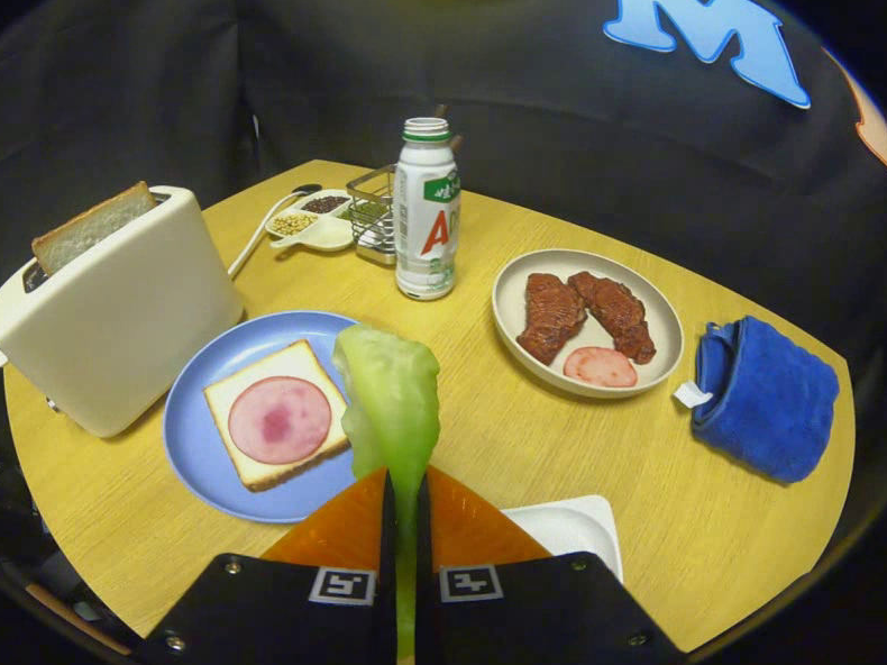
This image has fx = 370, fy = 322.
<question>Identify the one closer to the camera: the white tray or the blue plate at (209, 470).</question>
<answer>white tray</answer>
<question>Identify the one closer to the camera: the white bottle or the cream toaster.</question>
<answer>cream toaster</answer>
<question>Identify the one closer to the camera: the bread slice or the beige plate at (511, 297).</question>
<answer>bread slice</answer>
